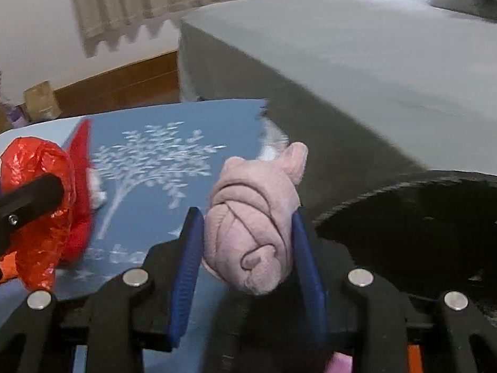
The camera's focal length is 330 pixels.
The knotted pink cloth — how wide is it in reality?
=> 0.030m
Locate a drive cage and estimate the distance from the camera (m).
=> not in frame
